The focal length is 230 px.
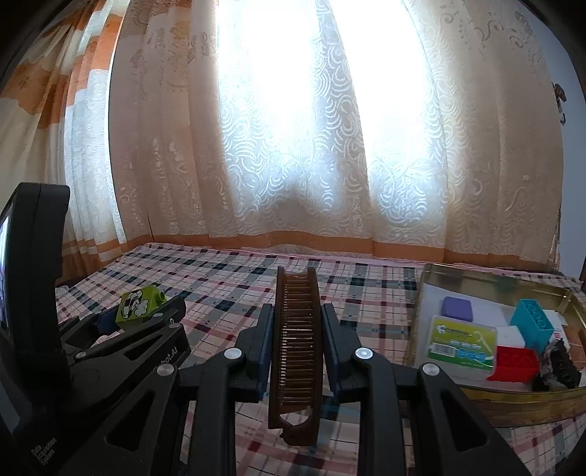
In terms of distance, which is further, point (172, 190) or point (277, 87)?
point (172, 190)

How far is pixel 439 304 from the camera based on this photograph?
0.245 m

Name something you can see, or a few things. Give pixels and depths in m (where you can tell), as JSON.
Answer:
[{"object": "metal tray", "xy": [440, 278], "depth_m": 0.264}, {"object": "green label", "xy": [463, 341], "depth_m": 0.149}, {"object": "brown comb", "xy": [299, 348], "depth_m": 0.100}, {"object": "red block", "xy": [515, 363]}, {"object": "curtain", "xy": [278, 147], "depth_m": 0.410}, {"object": "blue block", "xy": [533, 322]}]

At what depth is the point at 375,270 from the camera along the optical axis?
0.367 meters

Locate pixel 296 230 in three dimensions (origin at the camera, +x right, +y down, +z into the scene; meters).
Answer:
(0.002, -0.045, 0.468)

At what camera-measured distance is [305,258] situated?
1.361 feet

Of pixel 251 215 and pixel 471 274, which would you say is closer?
pixel 471 274

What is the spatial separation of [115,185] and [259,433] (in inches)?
27.57

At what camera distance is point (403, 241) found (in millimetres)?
380

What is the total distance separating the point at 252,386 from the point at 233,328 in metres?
0.202

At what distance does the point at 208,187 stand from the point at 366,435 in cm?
48.1

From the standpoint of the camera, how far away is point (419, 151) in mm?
296

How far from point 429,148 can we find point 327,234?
24.6 cm

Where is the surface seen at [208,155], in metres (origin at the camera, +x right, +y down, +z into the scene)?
(-0.175, -0.197, 0.400)

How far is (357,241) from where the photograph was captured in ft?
1.345

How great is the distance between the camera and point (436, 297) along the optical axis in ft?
0.840

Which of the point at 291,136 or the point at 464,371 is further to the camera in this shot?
the point at 291,136

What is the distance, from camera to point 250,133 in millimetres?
377
